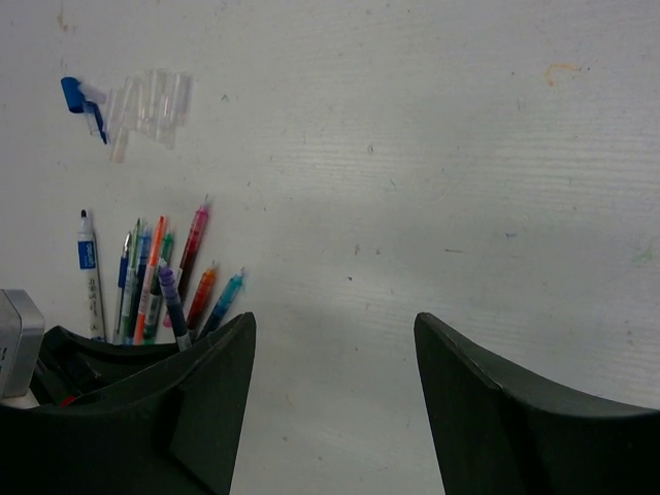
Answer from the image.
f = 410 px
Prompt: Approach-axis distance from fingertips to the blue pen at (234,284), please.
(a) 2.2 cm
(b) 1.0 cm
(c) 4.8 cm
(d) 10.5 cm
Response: d

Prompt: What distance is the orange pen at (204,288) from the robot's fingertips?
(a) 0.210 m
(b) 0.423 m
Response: a

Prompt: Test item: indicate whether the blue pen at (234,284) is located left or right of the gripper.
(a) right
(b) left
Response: b

